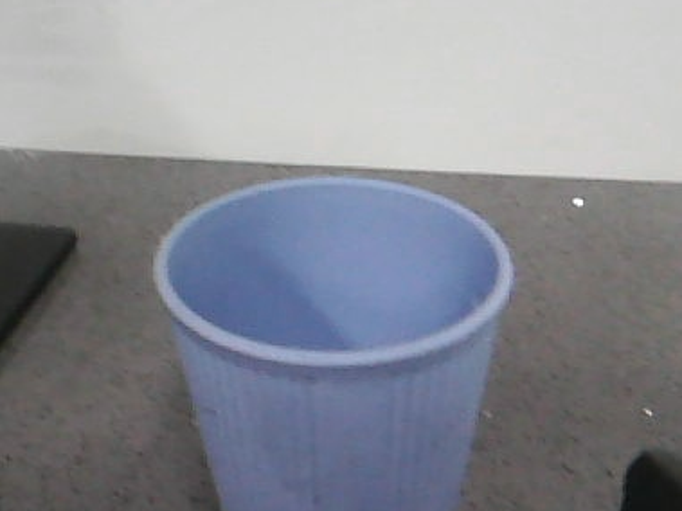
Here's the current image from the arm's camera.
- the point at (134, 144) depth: 51.4 cm
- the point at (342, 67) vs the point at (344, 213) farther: the point at (342, 67)
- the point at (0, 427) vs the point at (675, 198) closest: the point at (0, 427)
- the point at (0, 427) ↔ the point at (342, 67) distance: 26.2 cm
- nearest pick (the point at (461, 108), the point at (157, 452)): the point at (157, 452)
